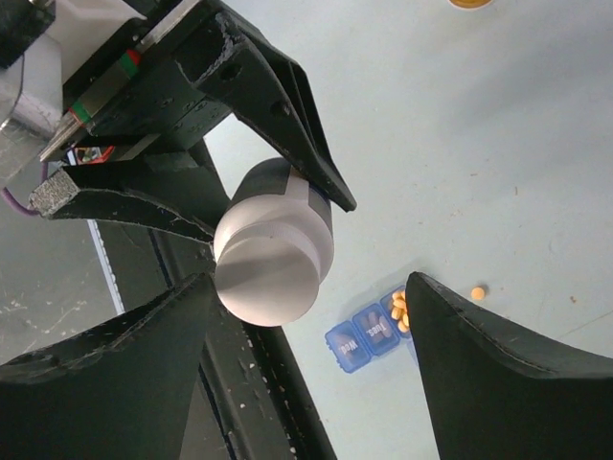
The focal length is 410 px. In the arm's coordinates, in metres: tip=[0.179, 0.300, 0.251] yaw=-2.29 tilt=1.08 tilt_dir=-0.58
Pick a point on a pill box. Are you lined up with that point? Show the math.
Pill box: at (343, 339)
Spot straight below the gripper: (307, 279)
Gap right in the image ≈ -0.027 m (measured parallel to the ground, though from here the point appears right of the landing spot)
Gap up in the image ≈ -0.038 m
Image right, in the arm's axes = (cos(yaw), sin(yaw)) = (cos(-2.29), sin(-2.29)) = (-0.659, -0.752)
Image up, in the arm's axes = (-sin(yaw), cos(yaw)) = (0.752, -0.659)
Move = gap right × image right + gap up × image up = -0.027 × (-0.659, -0.752) + (-0.038) × (0.752, -0.659) = (-0.011, 0.045) m
Goal = tip + move = (0.179, 0.300) + (-0.011, 0.045) = (0.168, 0.345) m
Distance to move = √((-0.011)² + 0.045²) = 0.046 m
Lined up (within 0.02 m)? 0.046 ≥ 0.02, so no
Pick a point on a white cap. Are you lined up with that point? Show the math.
White cap: at (267, 268)
Spot straight below the gripper: (307, 279)
Gap right in the image ≈ -0.013 m
Gap up in the image ≈ 0.003 m
Image right, in the arm's axes = (cos(yaw), sin(yaw)) = (cos(-2.29), sin(-2.29)) = (-0.659, -0.752)
Image up, in the arm's axes = (-sin(yaw), cos(yaw)) = (0.752, -0.659)
Move = gap right × image right + gap up × image up = -0.013 × (-0.659, -0.752) + 0.003 × (0.752, -0.659) = (0.011, 0.008) m
Goal = tip + move = (0.179, 0.300) + (0.011, 0.008) = (0.190, 0.308) m
Distance to move = √(0.011² + 0.008²) = 0.014 m
Lined up (within 0.02 m)? 0.014 < 0.02, so yes
